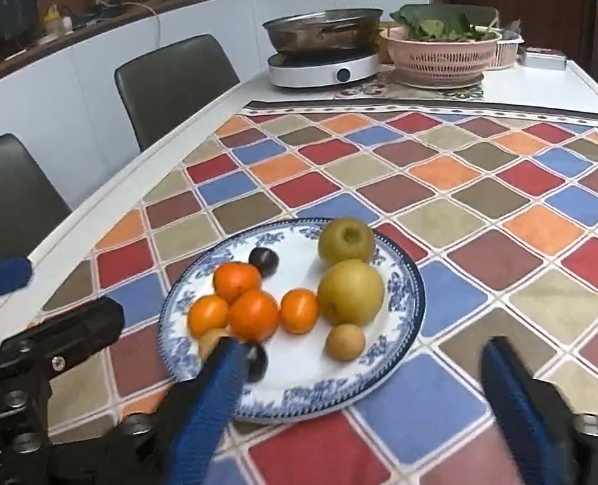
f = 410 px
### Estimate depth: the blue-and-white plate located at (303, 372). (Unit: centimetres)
27.8 cm

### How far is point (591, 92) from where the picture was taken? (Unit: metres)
0.660 m

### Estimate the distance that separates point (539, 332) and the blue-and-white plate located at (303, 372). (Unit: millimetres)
177 mm

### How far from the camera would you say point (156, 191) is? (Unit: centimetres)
55.2 cm

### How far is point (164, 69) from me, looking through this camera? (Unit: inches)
36.3 in

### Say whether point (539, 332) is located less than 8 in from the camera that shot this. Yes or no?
no

